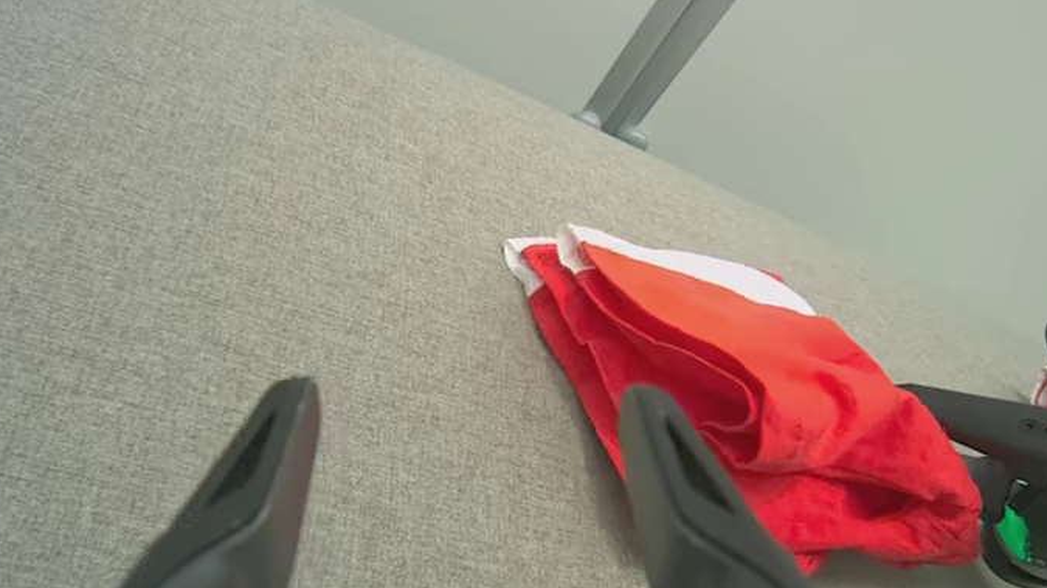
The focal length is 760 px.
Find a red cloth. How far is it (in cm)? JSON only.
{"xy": [836, 452], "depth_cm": 26.7}
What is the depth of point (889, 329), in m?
0.439
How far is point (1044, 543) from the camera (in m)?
0.304
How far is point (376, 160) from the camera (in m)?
0.305
